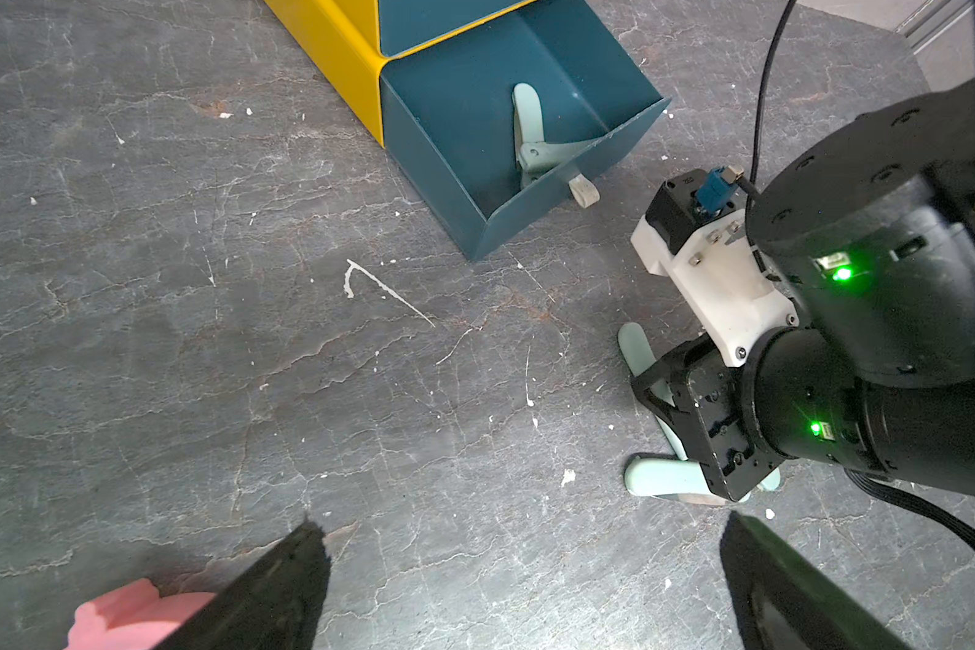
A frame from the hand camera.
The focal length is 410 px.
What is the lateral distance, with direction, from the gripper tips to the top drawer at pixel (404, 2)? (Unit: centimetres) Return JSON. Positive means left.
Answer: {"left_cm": 6.4}
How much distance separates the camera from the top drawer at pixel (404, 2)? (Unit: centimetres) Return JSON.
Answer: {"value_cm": 21.6}
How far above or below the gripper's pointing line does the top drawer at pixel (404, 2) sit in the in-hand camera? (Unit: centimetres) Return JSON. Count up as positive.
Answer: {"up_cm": 12.8}
